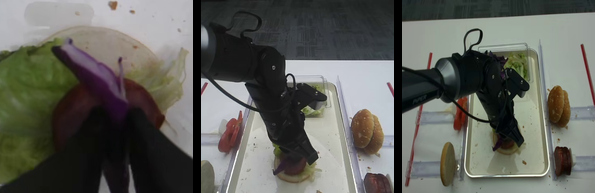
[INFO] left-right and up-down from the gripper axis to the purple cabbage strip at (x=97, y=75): left: 0.9cm and up: 2.7cm
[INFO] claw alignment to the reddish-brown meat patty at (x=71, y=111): left: 2.2cm and up: 0.8cm
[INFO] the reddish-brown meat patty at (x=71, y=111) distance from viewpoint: 11.9cm
